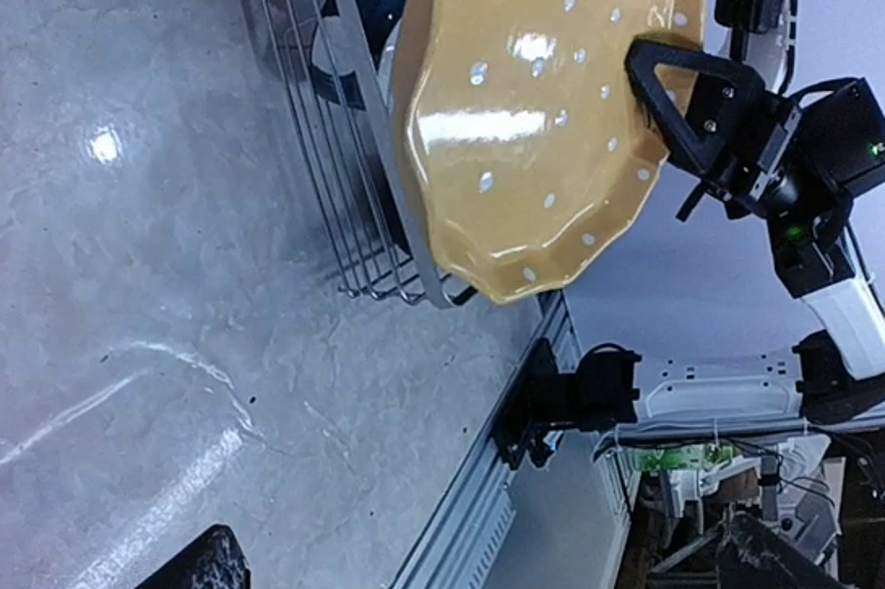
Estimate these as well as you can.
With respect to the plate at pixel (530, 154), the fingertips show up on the left side of the frame.
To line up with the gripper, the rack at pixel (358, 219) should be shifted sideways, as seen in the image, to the right.
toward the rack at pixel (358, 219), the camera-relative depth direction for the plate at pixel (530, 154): farther
